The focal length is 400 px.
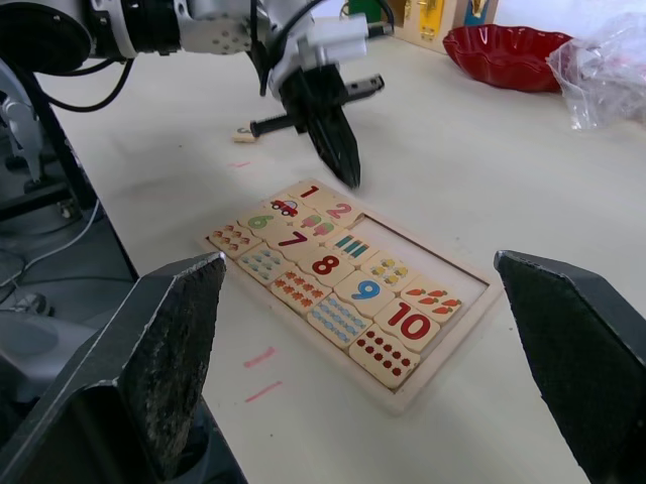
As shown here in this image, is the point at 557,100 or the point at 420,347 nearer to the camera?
the point at 420,347

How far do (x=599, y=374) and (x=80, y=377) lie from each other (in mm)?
81

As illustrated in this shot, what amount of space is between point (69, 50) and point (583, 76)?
57.1cm

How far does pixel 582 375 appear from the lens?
0.225 feet

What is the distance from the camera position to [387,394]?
219 mm

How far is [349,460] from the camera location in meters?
0.194

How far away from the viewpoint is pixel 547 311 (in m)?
0.079

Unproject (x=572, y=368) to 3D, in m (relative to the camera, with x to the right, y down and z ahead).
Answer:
(0.045, 0.023, 0.071)

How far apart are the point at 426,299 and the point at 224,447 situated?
153 mm

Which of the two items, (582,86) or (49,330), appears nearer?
(49,330)

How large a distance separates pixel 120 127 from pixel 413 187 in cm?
34.8

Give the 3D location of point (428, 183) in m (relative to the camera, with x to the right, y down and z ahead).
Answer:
(0.100, -0.056, 0.377)

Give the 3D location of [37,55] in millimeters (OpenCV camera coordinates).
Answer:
(-227, -147, 306)

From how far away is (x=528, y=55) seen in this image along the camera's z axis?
64.3 centimetres

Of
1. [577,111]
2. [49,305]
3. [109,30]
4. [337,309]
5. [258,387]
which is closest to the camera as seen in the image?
[258,387]

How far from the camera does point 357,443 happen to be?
0.656ft

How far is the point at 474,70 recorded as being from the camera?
56.4 cm

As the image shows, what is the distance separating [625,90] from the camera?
455 millimetres

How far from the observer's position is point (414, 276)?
283 millimetres

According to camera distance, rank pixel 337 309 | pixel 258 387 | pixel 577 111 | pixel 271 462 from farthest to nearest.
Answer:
1. pixel 577 111
2. pixel 337 309
3. pixel 258 387
4. pixel 271 462

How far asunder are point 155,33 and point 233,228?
7.17 inches

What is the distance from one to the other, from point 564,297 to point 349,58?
0.885 feet

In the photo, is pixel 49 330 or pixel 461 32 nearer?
pixel 49 330
